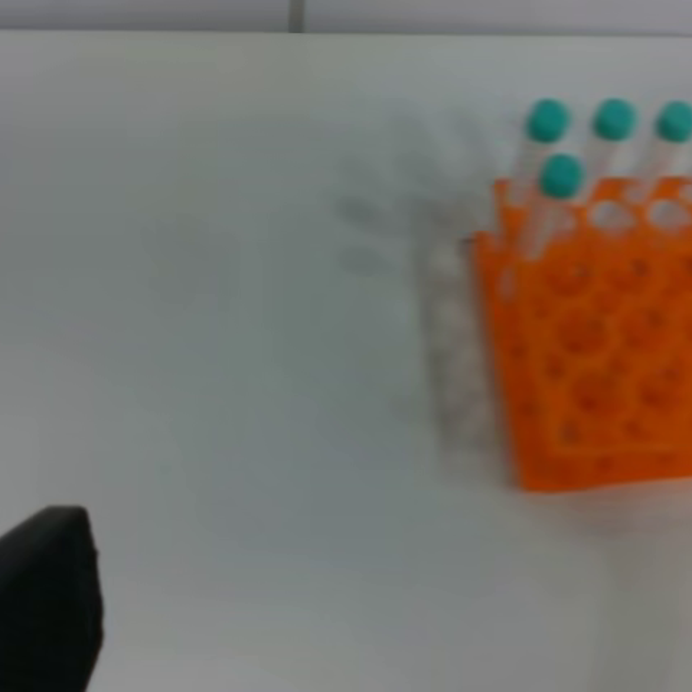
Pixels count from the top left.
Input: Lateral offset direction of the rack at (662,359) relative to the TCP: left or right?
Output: Right for the rack at (662,359).
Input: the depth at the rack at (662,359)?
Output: 46.8 centimetres from the camera.
